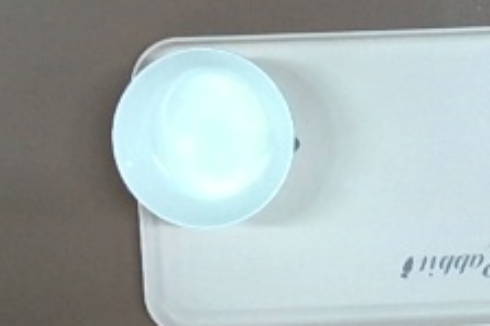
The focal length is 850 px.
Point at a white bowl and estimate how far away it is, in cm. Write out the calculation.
Position in the image: (202, 121)
Edges: (112, 137), (294, 137)
Size in pixels = 294 − 112 = 182 px
Physical size ≈ 12.1 cm
Distance from the camera = focal length × physical size ÷ size in pixels = 850 × 12.1 ÷ 182 = 56.5 cm
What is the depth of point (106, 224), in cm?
62.0
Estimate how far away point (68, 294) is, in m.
0.626
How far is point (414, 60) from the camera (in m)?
0.603
